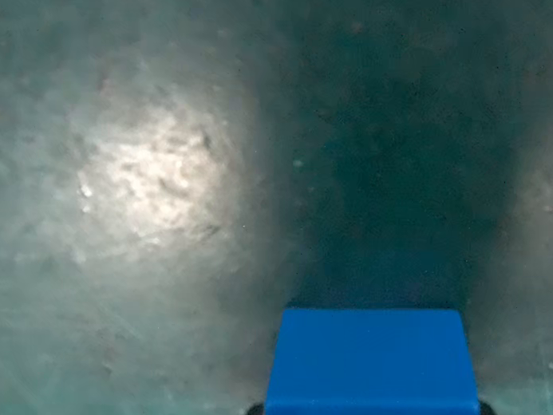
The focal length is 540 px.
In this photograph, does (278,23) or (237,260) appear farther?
(237,260)

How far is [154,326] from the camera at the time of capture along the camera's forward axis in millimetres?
103

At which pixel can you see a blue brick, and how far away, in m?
[370,376], 0.083 m

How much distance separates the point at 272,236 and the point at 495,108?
0.134 feet

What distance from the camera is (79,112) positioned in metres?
0.08

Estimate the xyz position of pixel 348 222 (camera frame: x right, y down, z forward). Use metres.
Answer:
(0.012, 0.002, 0.089)

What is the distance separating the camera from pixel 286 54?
76mm

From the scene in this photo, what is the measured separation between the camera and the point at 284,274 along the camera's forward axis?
95 mm

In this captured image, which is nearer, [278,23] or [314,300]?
[278,23]

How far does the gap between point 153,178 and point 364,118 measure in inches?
1.36

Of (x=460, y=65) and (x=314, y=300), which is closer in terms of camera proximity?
(x=460, y=65)

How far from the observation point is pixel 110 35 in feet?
0.26

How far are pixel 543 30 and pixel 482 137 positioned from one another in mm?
17

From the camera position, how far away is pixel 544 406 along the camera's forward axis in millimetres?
104

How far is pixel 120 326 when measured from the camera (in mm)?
104

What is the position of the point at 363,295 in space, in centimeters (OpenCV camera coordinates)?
(1.6, 1.4, 9.6)

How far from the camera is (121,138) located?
0.09m
